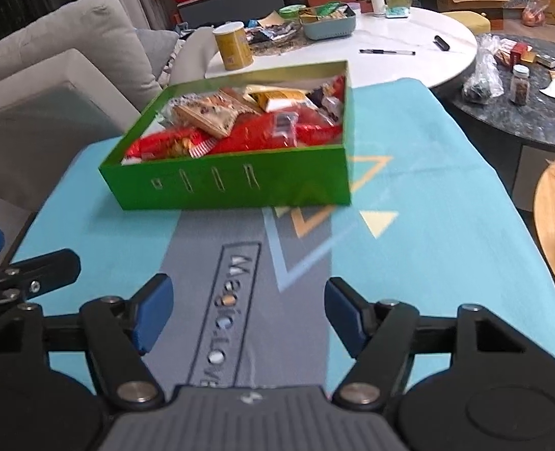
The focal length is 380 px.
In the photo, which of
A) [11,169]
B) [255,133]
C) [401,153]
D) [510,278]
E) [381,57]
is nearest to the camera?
[510,278]

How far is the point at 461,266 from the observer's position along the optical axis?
29.3 cm

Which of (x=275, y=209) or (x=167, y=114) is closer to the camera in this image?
(x=275, y=209)

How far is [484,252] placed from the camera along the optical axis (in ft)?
0.97

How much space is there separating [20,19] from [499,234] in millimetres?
2102

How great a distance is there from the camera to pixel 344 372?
25.5cm

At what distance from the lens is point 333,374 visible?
25.6 cm

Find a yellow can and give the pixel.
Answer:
(233, 46)

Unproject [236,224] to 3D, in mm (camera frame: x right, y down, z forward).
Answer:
(-42, -1, 388)

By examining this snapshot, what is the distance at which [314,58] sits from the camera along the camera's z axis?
902 mm

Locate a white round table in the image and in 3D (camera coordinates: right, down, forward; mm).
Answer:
(398, 57), at (296, -392, 811)

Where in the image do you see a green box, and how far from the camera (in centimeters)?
[230,185], 38.0 centimeters

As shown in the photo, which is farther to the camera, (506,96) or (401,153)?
(506,96)

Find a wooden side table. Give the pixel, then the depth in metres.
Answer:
(551, 200), 0.432 metres

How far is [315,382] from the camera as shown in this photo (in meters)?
0.25

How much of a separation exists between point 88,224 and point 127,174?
0.346ft

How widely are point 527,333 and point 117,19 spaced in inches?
29.05

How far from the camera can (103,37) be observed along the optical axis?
1.837 ft

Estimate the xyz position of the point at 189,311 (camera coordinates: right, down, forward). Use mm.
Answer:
(-76, 77, 322)

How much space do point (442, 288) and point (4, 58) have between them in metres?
0.78

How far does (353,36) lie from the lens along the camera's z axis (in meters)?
0.98
